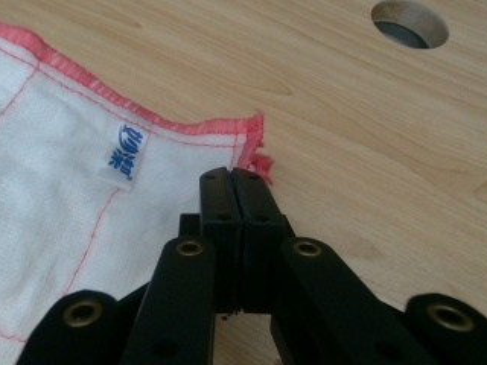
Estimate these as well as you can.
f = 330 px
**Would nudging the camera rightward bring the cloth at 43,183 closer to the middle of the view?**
No

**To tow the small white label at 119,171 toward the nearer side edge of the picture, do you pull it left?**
Yes

